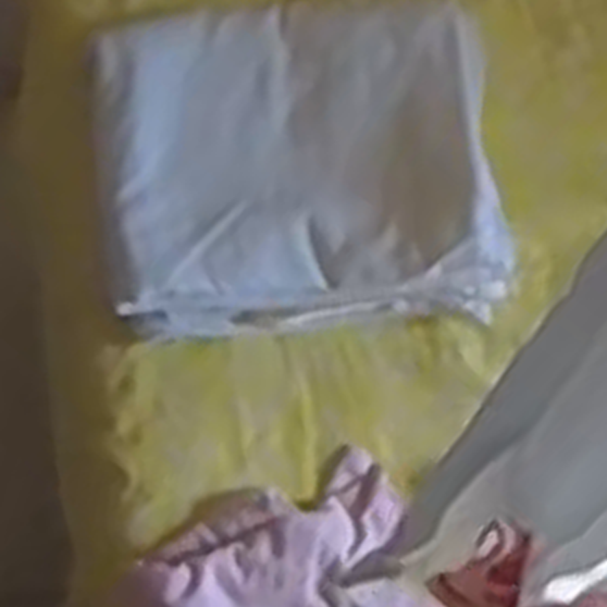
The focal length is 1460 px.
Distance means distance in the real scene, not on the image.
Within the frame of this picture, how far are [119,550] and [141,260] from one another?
187 mm

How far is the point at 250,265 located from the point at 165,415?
0.114 metres

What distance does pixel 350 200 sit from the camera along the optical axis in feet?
3.261

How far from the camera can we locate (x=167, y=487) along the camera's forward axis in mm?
954

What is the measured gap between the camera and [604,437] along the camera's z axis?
0.450m

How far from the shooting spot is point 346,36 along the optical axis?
1.044 m

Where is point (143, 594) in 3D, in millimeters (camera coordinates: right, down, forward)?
(-99, 179, 903)

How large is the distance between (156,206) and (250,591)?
254 mm

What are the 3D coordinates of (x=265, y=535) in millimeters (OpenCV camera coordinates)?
(-25, 147, 933)

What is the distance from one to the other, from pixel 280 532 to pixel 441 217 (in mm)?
234

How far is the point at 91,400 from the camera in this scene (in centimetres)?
96.8

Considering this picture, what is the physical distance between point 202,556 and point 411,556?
296 millimetres

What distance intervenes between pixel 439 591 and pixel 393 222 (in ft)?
0.792

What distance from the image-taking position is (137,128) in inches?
38.49

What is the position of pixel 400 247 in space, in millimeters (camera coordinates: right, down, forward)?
(64, -38, 982)

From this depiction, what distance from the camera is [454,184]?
99.3 cm

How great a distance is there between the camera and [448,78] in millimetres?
1021

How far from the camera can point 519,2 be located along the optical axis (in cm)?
114.5
